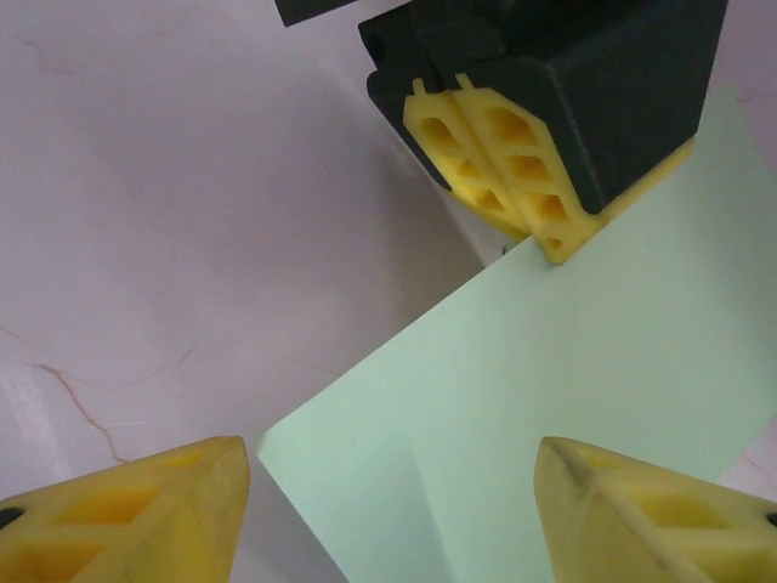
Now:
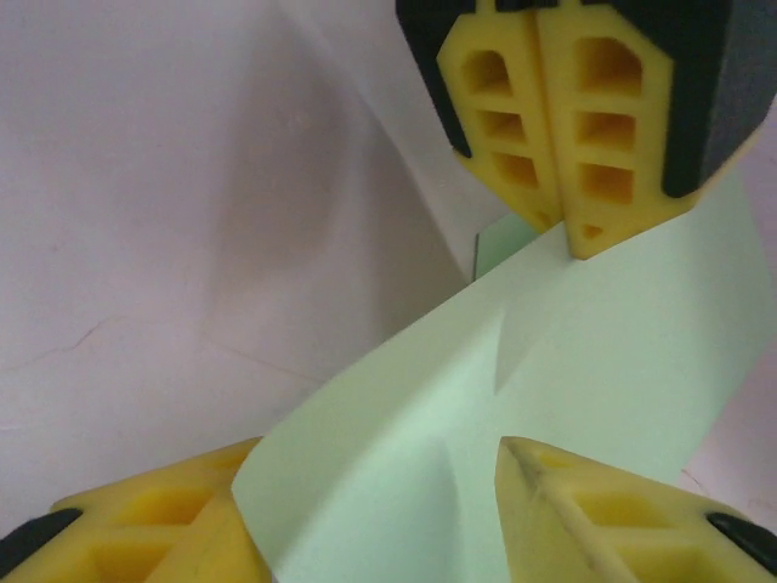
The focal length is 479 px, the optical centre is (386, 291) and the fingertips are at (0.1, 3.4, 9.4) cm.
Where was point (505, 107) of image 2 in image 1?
[459, 154]
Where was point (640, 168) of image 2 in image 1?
[561, 193]
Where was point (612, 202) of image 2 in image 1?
[557, 219]
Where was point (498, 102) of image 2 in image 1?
[453, 151]
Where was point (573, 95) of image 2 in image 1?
[498, 145]
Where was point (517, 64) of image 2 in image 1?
[454, 126]
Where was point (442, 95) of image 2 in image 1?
[417, 148]
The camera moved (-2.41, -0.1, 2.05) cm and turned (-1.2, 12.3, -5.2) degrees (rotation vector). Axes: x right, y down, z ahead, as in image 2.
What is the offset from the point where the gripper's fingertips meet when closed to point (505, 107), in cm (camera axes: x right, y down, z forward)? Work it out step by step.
In image 1: (459, 154)
Lens distortion: small
Without the rotation = (459, 154) rotated by (1.2, -12.3, 5.2) degrees = (368, 147)
Parallax in x = 368 - 505 = -137 px
Pixels from centre = 368 - 386 = -18 px
Depth = (focal length × move right - pixels from centre × move ahead) / parallax = (479 × (-2.41) - (-18) × 2.05) / (-137) = (-1154.39 - (-36.9)) / (-137) = -1117.49 / (-137) = 8.2 cm
Right of the camera = (x - centre x) × depth / focal length = (505 - 386) × 8.2 / 479 = 2.0 cm
Down from the camera = (y - centre y) × depth / focal length = (107 - 291) × 8.2 / 479 = -3.1 cm
Offset = (right, down, depth) - fingertips = (2.0, -3.1, 8.2) - (0.1, 3.4, 9.4) = (1.9, -6.5, -1.2) cm
Between the fingers? no
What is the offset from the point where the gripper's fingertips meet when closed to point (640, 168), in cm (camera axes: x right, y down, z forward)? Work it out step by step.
In image 1: (561, 193)
Lens distortion: small
Without the rotation = (561, 193) rotated by (1.2, -12.3, 5.2) degrees = (460, 199)
Parallax in x = 460 - 640 = -180 px
Pixels from centre = 460 - 386 = 74 px
Depth = (focal length × move right - pixels from centre × move ahead) / parallax = (479 × (-2.41) - 74 × 2.05) / (-180) = (-1154.39 - 151.7) / (-180) = -1306.09 / (-180) = 7.3 cm
Right of the camera = (x - centre x) × depth / focal length = (640 - 386) × 7.3 / 479 = 3.9 cm
Down from the camera = (y - centre y) × depth / focal length = (168 - 291) × 7.3 / 479 = -1.9 cm
Offset = (right, down, depth) - fingertips = (3.9, -1.9, 7.3) - (0.1, 3.4, 9.4) = (3.8, -5.3, -2.1) cm
Between the fingers? no
